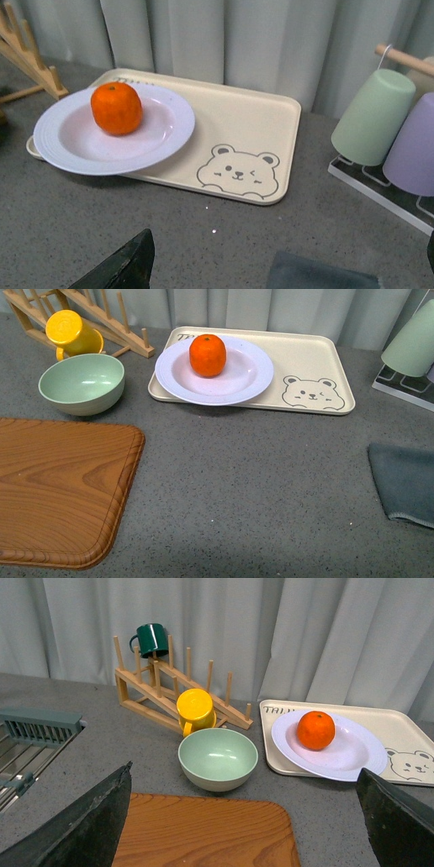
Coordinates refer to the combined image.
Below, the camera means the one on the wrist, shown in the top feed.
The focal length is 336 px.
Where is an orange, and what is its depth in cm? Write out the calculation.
Position in the image: (117, 108)
Edge pixels: (112, 83), (122, 135)
Span in the image = √((122 − 112)² + (135 − 83)²) = 53 px
True span ≈ 7.9 cm
Depth = focal length × true span ÷ span in the image = 336 × 7.9 ÷ 53 = 50.1 cm
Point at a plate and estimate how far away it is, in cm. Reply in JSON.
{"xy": [71, 146], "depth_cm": 47.5}
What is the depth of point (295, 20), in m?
0.527
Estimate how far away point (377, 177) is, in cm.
47.9
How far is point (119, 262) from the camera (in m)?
0.082
